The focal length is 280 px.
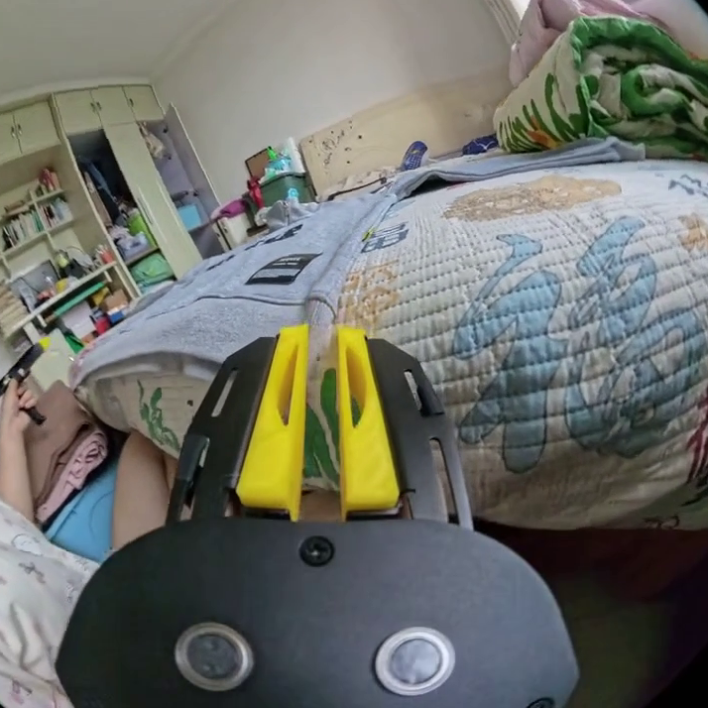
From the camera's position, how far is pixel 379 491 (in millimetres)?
64

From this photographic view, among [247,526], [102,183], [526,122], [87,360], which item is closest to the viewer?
[247,526]

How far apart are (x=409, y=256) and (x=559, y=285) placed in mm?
133

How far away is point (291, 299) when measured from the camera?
25.5 cm

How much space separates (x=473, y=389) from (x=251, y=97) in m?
3.534

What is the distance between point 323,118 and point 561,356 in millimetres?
3041

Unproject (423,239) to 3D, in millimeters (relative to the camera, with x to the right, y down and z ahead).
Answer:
(73, -115, 268)

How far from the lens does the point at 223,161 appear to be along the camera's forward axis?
2.576m

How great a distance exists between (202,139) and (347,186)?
214.1 centimetres

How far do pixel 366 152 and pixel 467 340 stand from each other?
2.752 meters

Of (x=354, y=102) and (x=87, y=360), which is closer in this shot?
(x=87, y=360)

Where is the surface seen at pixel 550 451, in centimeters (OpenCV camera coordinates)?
(12.5, 6.2, 14.9)

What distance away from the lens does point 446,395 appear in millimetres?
180

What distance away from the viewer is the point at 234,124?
2292 mm

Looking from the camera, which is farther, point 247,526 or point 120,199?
point 120,199

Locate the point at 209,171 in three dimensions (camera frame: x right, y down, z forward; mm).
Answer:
(-1724, -2235, 2676)

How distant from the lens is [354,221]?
470mm

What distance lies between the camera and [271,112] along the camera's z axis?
7.107 feet

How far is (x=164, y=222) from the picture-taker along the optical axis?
2.511 meters

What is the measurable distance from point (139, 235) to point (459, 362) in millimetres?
3427

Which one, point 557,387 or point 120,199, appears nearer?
point 557,387

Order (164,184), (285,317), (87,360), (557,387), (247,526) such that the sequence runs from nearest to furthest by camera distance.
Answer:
(247,526)
(557,387)
(285,317)
(87,360)
(164,184)

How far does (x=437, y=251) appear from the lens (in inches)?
9.19
